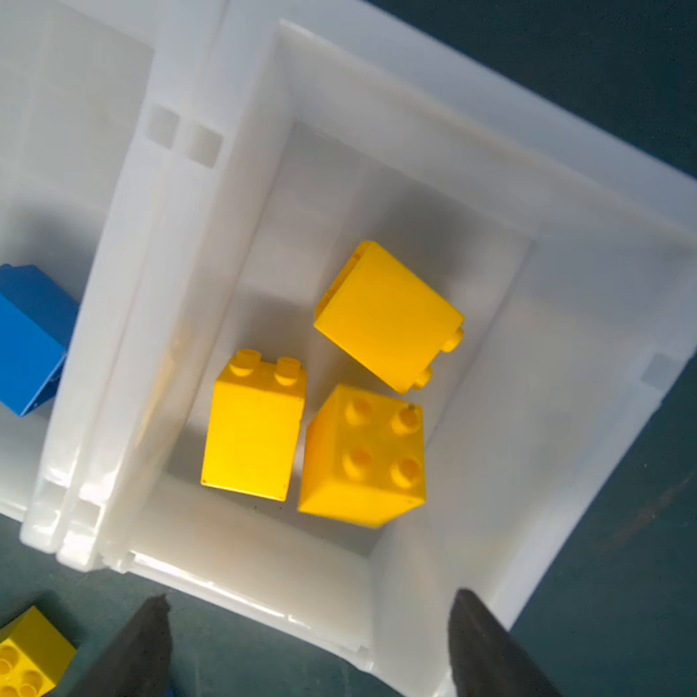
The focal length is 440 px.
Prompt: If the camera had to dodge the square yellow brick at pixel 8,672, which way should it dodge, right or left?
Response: right

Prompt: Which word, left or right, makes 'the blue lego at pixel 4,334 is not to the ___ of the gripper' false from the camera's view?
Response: left

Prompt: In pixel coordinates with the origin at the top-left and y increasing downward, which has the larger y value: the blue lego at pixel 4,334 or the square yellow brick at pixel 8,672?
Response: the square yellow brick

